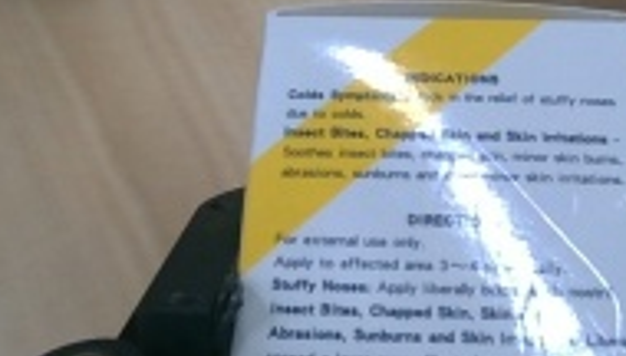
How far away does point (219, 146) sit from the point where this was shot? (in cm) No need to be exact. Use a full sentence. -> Point (219, 146) is at a depth of 17 centimeters.
Determine whether point (64, 74) is positioned at a distance of less than 45 centimeters from the camera. -> yes
I'm trying to figure out if point (136, 11) or point (242, 176) is closer to the camera. Which? Use a full sentence. -> For point (136, 11) versus point (242, 176), closer to the camera is point (242, 176).
I need to know if point (103, 130) is closer than 30 centimeters to the camera. -> yes
I need the actual distance from point (219, 146) to point (64, 74), not the on-screen one. (in cm) No need to be exact. Use a full sentence. -> The vector from point (219, 146) to point (64, 74) has a length of 4 centimeters.
Determine the distance from point (93, 222) to point (242, 176). (in cm) No need to be exact. Use a full sentence. -> The straight-line distance between point (93, 222) and point (242, 176) is 3 centimeters.
Range to point (8, 179)? (in cm) No need to be exact. Use a full sentence. -> From where the picture was taken, point (8, 179) is about 17 centimeters away.
